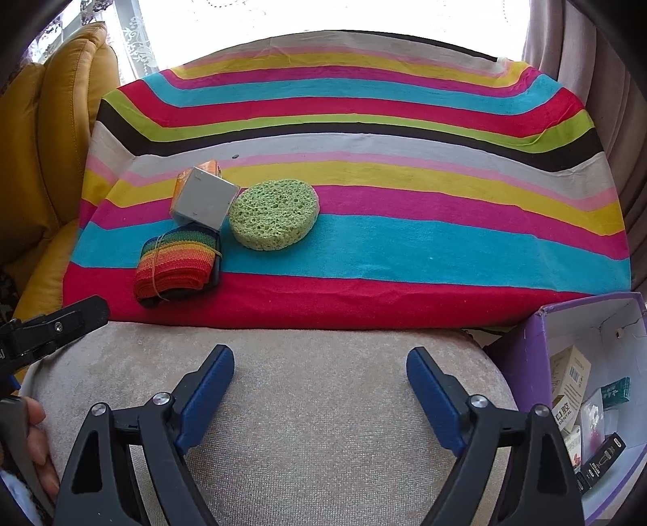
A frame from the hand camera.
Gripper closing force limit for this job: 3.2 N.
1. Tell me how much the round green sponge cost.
Can't tell from the photo.
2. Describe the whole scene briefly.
A few small items, including a round green sponge, a small box and a rainbow-striped bundle, rest on a brightly striped fabric surface. In front is a plain beige padded surface, with an open purple box of small packages to the right. Two dark gripper jaws with blue pads reach in from the bottom, and there is a bright window with curtains behind.
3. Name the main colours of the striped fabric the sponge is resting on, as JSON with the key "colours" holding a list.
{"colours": ["red", "turquoise", "magenta", "yellow", "pink", "grey", "black", "green"]}
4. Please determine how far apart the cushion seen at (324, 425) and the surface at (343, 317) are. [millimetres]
76 mm
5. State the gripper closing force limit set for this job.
3.2 N
